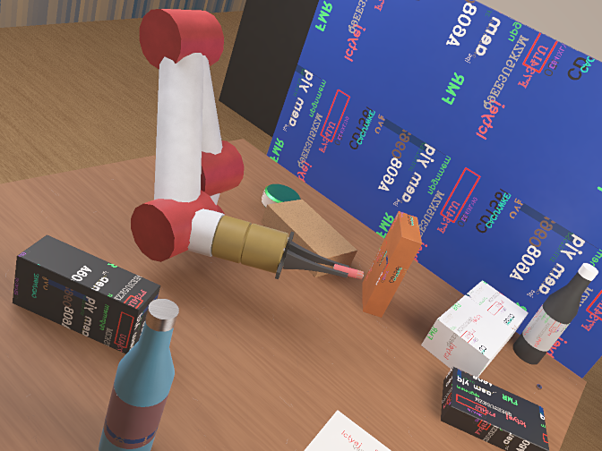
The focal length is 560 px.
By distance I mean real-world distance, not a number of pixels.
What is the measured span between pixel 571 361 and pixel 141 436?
40.36 inches

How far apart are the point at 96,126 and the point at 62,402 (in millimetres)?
2127

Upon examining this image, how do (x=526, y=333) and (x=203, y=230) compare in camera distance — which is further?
(x=526, y=333)

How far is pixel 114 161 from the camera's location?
2.44m

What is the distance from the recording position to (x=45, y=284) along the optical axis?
2.571ft

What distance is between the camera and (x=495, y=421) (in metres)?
0.88

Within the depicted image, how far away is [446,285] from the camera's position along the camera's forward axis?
4.067 feet

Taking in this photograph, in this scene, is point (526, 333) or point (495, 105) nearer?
point (526, 333)

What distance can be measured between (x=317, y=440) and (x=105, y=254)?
0.47 m

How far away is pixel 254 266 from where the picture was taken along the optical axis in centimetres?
92.0

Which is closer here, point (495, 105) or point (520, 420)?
point (520, 420)

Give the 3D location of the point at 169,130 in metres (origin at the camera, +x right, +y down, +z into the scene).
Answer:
(-0.212, -0.155, 0.926)

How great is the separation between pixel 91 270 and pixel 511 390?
750 mm

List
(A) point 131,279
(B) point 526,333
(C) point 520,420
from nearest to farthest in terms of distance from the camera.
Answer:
(A) point 131,279
(C) point 520,420
(B) point 526,333

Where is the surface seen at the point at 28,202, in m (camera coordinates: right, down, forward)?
(-0.473, -0.040, 1.008)

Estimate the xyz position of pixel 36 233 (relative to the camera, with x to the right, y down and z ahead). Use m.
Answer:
(-0.434, 0.013, 0.952)

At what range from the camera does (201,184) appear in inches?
38.89

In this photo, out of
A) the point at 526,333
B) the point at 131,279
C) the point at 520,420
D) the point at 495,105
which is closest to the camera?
the point at 131,279

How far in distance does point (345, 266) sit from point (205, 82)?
1.308ft

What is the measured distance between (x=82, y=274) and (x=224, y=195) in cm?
49.3

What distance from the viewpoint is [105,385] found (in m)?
0.76

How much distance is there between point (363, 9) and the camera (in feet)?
4.47

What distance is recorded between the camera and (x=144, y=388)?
59.8 cm
